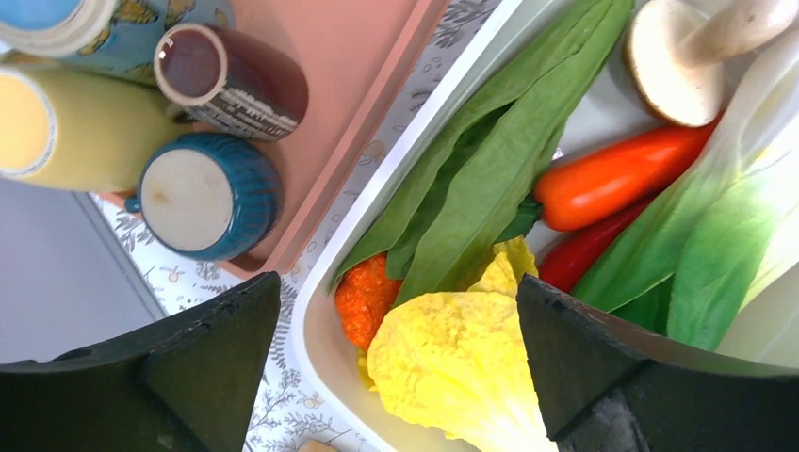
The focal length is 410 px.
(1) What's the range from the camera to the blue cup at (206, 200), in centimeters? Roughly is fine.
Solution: 24 centimeters
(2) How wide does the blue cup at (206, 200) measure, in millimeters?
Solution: 81 millimeters
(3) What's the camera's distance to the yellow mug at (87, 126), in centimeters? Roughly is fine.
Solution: 22 centimeters
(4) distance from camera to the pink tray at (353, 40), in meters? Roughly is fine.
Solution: 0.28 meters
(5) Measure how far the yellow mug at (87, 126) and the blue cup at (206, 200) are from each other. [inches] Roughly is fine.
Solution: 3 inches
